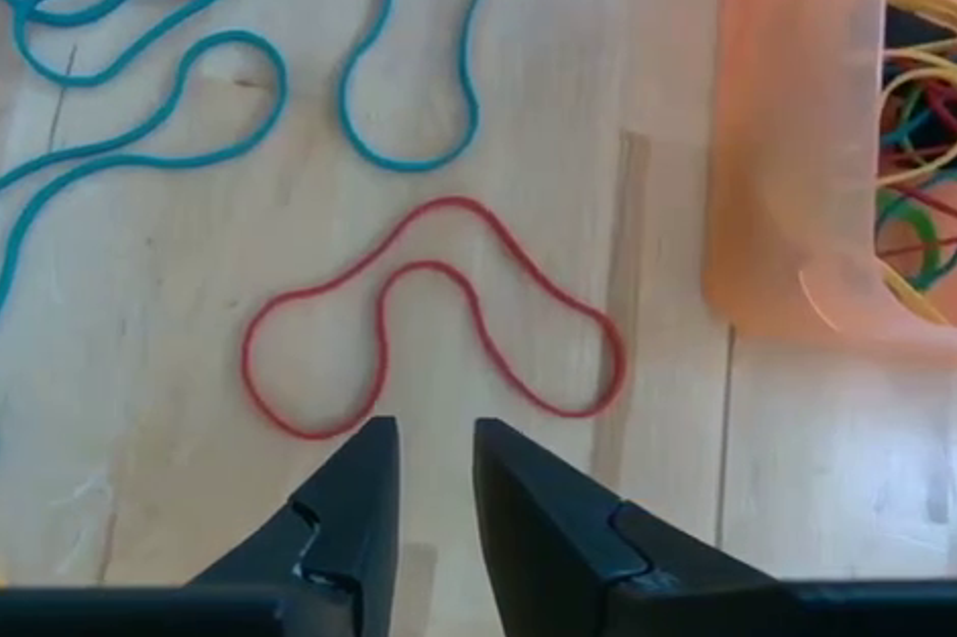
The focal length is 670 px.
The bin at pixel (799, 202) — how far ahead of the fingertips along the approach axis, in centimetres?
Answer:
The bin at pixel (799, 202): 7.6 centimetres.
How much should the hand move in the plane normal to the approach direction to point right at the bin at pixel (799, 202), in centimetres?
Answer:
The gripper should go 9.5 centimetres right and 2.9 centimetres up.
